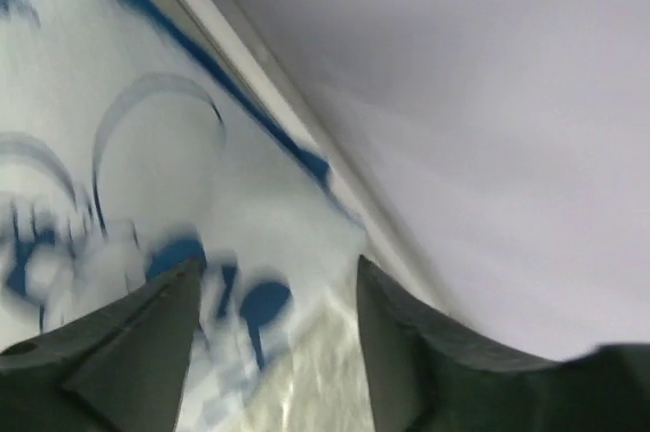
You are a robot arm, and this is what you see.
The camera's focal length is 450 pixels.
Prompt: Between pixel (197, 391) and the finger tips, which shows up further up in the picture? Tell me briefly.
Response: The finger tips are further up in the picture.

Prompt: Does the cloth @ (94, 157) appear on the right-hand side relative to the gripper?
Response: No

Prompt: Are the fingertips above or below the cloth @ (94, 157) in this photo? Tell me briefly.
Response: The fingertips appear below the cloth @ (94, 157) in the photo.

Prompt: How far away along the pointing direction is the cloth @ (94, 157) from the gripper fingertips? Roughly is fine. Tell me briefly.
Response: The cloth @ (94, 157) lies ahead of the gripper tips, along the gripper axis, by 0.02 m.

